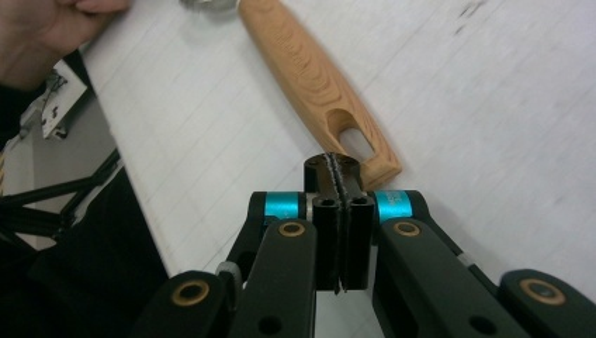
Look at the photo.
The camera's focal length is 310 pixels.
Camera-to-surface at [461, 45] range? It's 10.8 centimetres away.
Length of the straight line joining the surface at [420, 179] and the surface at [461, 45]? Around 5.2 centimetres.
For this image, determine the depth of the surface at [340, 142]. Its depth is about 10.4 centimetres.
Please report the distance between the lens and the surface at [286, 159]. Close to 12.8 centimetres.
